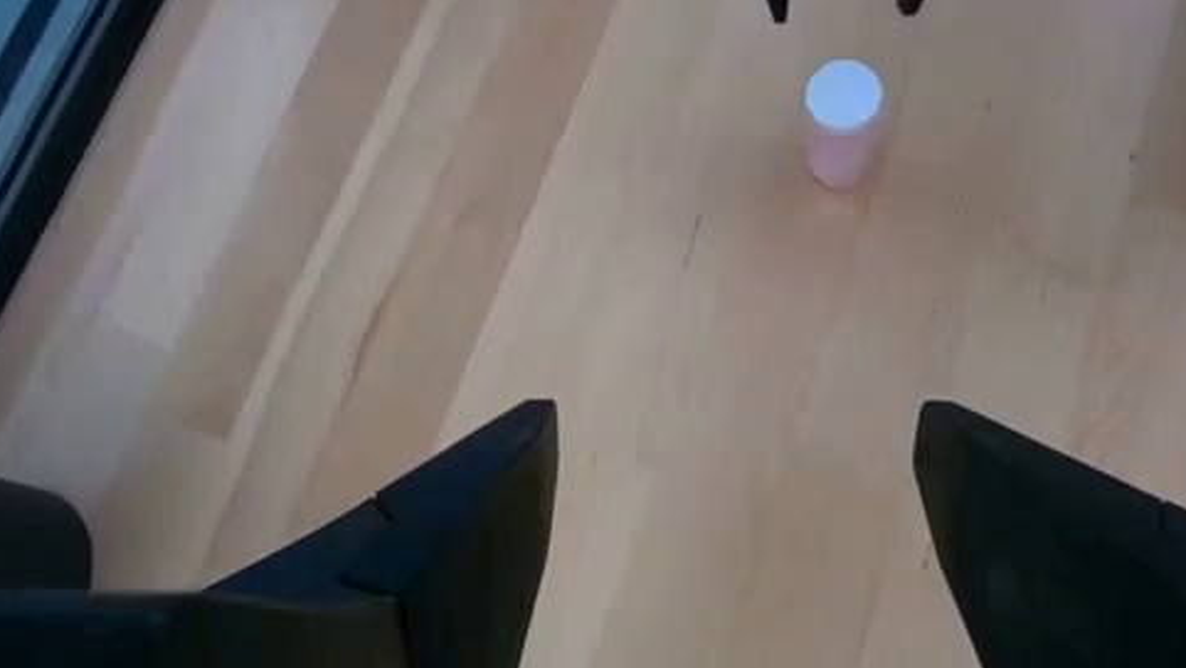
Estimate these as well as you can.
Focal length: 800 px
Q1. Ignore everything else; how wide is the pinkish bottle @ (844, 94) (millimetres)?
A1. 25 millimetres.

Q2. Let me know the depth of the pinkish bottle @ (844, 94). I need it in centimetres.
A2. 28.3 centimetres.

